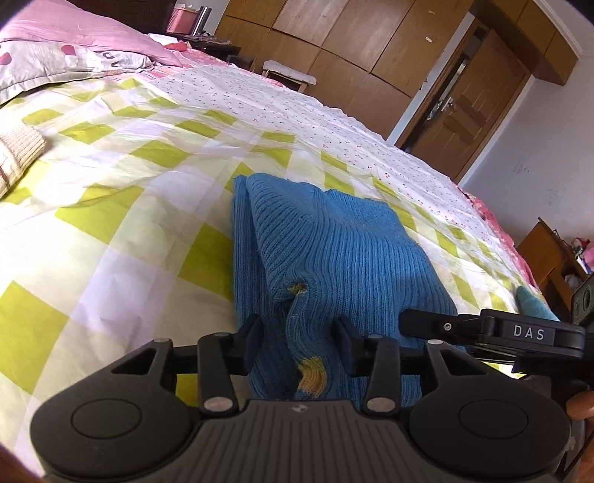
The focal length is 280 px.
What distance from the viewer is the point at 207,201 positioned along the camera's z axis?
227 mm

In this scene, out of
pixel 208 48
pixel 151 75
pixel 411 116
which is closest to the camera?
pixel 151 75

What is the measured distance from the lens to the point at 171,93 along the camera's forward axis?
45.7cm

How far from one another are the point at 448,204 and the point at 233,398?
2.795 ft

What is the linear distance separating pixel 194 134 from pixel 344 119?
835mm

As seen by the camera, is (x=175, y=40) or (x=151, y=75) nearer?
(x=151, y=75)

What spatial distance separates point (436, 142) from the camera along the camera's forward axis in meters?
2.411

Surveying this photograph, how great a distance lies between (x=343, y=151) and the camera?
0.585m

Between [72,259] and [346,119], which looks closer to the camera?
[72,259]

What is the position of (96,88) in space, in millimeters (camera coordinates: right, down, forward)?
(-354, -298, 316)

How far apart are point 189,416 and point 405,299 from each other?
16.6 centimetres

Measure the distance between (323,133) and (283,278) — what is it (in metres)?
0.566

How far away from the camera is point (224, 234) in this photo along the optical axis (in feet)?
0.705

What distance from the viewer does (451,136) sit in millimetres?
2357

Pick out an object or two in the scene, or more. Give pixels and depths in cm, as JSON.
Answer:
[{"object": "bed", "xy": [123, 237], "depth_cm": 16.5}]

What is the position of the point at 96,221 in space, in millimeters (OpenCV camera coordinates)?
(-146, -27, 160)

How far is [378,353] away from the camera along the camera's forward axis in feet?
0.281

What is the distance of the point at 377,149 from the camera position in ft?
2.636
